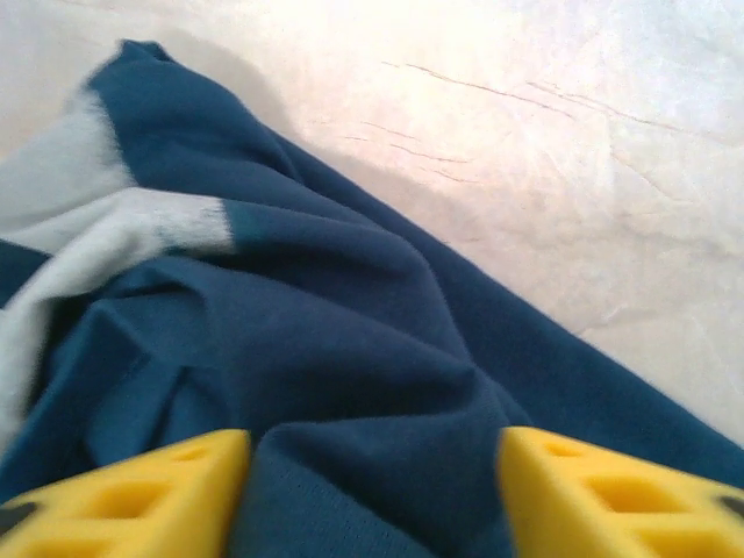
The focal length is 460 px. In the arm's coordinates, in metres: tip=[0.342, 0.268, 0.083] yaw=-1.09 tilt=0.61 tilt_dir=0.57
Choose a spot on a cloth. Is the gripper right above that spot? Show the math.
Cloth: at (202, 281)
Where the gripper would land: (373, 452)
Gap right in the image ~ -0.040 m
Gap up in the image ~ 0.036 m
Image right, in the arm's axes = (cos(yaw), sin(yaw)) = (cos(-1.09), sin(-1.09)) = (0.462, -0.887)
Image up, in the arm's axes = (-sin(yaw), cos(yaw)) = (0.887, 0.462)
Move = gap right * image right + gap up * image up = -0.040 * (0.462, -0.887) + 0.036 * (0.887, 0.462) = (0.013, 0.052) m
Target = tip + move = (0.342, 0.268) + (0.013, 0.052) = (0.355, 0.320) m
Distance to move = sqrt(0.013**2 + 0.052**2) = 0.054 m
Lined up (within 0.02 m)? 0.054 >= 0.02, so no
